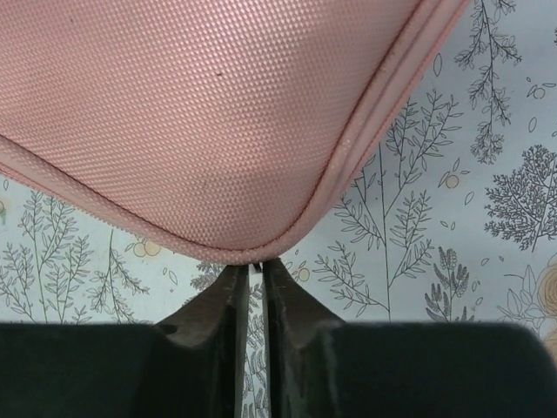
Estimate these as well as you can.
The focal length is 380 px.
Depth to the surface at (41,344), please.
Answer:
32 mm.
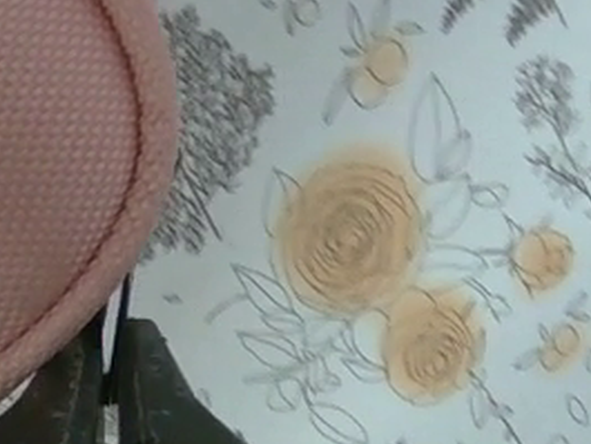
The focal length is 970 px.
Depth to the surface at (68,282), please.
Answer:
117 mm.
